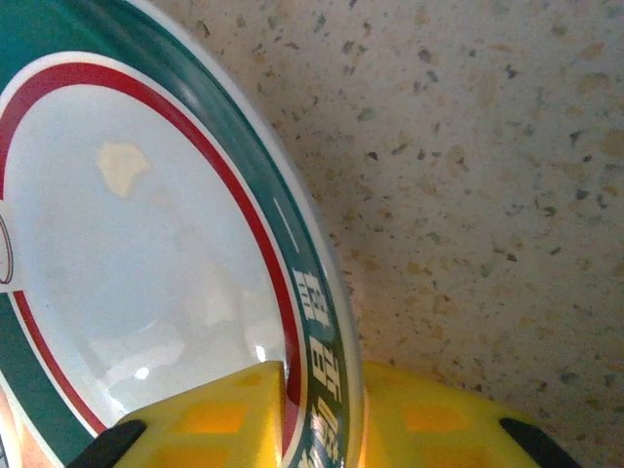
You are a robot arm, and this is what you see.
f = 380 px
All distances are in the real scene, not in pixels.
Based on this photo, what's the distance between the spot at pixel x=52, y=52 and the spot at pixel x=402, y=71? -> The segment joining the spot at pixel x=52, y=52 and the spot at pixel x=402, y=71 has a length of 9.0 cm.
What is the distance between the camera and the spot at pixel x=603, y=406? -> The z-distance from the camera to the spot at pixel x=603, y=406 is 6.8 cm.
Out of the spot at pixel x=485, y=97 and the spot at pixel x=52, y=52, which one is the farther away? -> In terms of distance to the camera, between the spot at pixel x=485, y=97 and the spot at pixel x=52, y=52 the larger belongs to the spot at pixel x=52, y=52.
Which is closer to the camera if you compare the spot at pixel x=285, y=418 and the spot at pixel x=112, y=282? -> In the comparison between the spot at pixel x=285, y=418 and the spot at pixel x=112, y=282, the closer to the camera is the spot at pixel x=285, y=418.
